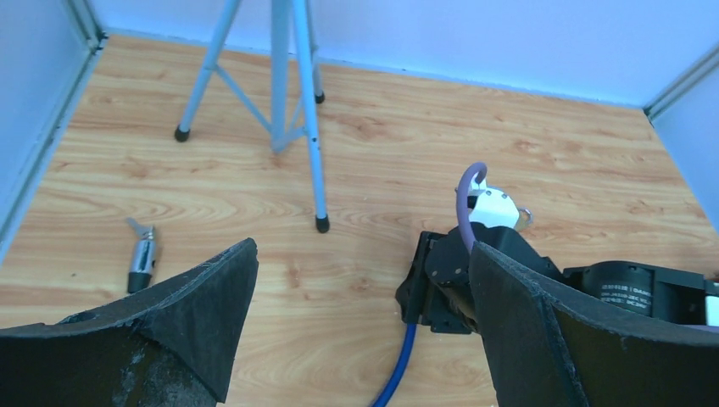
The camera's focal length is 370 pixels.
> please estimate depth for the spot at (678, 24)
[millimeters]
699
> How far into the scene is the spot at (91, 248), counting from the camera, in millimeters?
433
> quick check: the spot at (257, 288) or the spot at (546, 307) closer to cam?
spot at (546, 307)
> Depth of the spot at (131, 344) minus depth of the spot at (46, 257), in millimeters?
-349
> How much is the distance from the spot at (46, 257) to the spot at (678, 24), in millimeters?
1090
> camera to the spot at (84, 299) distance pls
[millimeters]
403
